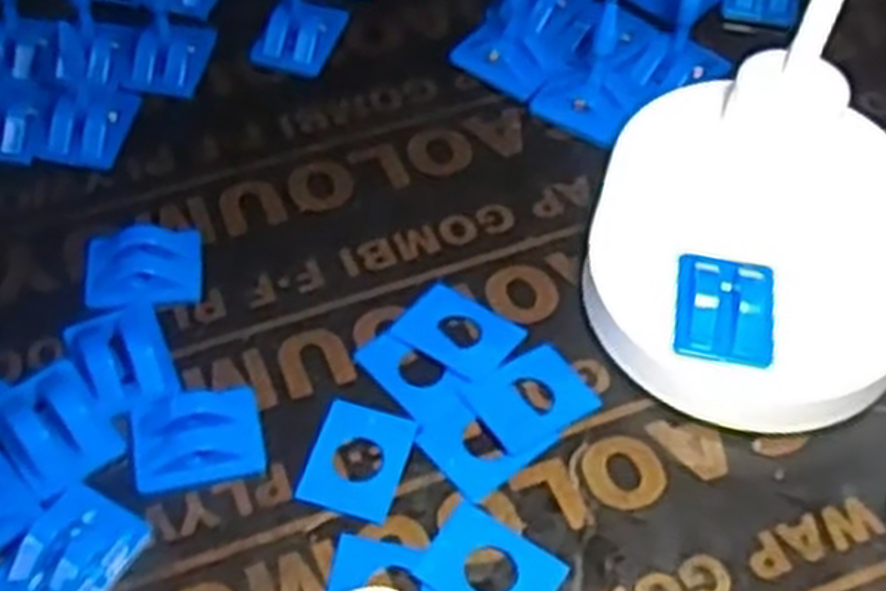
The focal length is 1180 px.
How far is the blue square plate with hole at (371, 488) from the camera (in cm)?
40.4
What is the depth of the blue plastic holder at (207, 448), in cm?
40.8
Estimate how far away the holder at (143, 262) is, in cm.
45.5
